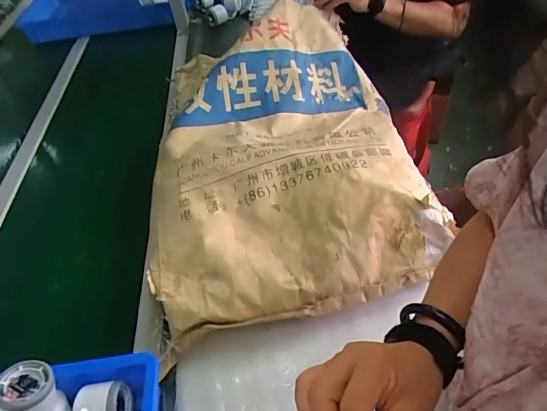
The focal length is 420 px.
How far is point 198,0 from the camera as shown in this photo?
1.380 meters

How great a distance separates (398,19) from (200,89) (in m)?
0.570

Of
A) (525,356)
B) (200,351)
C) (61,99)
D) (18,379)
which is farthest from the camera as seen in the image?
(61,99)

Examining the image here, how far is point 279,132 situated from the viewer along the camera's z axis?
73.9cm

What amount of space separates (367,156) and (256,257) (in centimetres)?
22.8

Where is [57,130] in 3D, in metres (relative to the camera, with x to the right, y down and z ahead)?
(-0.778, -0.270, 1.499)

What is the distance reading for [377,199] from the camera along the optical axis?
58.7 cm

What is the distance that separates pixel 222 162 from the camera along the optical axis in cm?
66.1

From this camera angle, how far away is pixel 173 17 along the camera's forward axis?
124.4 centimetres

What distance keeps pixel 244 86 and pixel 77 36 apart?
942 mm

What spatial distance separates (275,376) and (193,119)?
45.8cm

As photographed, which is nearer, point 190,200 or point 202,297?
point 202,297

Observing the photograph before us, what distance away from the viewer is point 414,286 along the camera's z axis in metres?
0.591

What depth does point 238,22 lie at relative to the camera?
1.352 meters

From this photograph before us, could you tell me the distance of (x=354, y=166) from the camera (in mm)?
619

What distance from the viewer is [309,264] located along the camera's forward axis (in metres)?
0.591

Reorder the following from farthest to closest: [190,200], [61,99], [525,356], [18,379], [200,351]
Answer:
[61,99] → [190,200] → [200,351] → [18,379] → [525,356]

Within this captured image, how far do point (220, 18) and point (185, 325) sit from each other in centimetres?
101.6

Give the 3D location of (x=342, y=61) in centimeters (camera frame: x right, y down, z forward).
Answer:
(14.4, -30.2, 85.9)

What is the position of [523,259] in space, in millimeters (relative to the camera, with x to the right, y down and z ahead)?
(166, 36, 277)

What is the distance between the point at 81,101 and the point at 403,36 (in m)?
1.018

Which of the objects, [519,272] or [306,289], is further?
[306,289]
